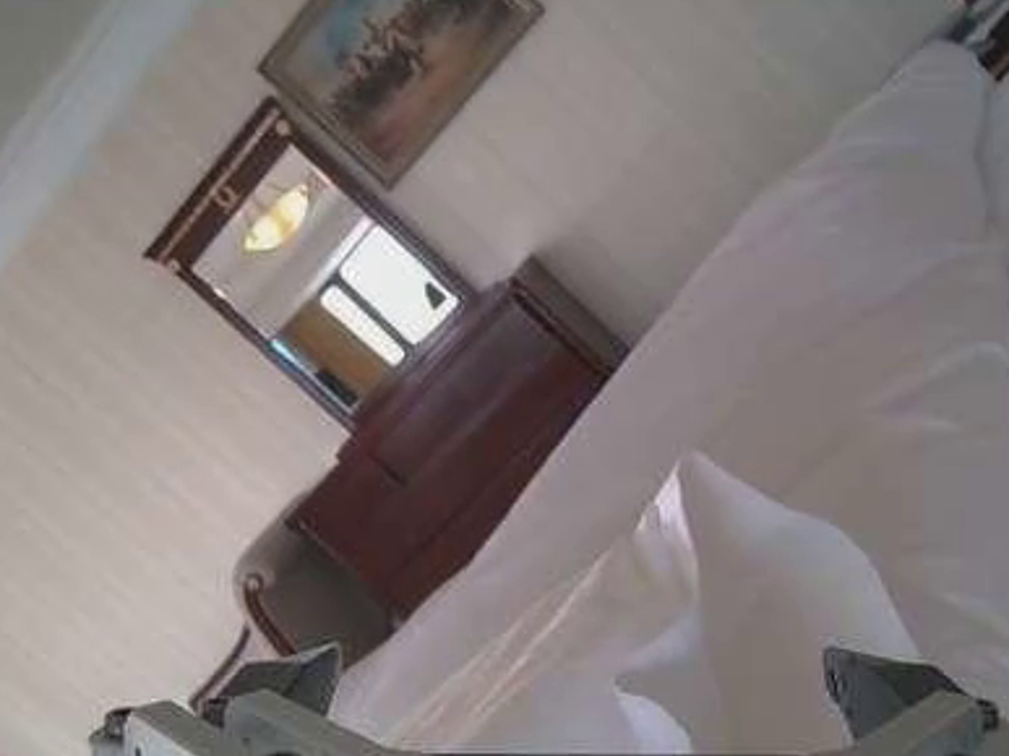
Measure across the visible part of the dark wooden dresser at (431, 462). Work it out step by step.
True span ≈ 115.0 cm
Endpoints: (345, 565), (571, 298)
Span in pixels = √((571 - 345)² + (565 - 298)²) = 350 px
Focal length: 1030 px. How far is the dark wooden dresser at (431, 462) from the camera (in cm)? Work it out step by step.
Distance = focal length × true span / span in pixels = 1030 × 115.0 / 350 = 338.4 cm
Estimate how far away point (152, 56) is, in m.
3.418
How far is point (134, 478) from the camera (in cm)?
389.4
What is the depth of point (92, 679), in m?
4.177
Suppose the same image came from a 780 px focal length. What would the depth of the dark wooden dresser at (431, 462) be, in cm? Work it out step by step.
Distance = focal length × true span / span in pixels = 780 × 115.0 / 350 = 256.3 cm
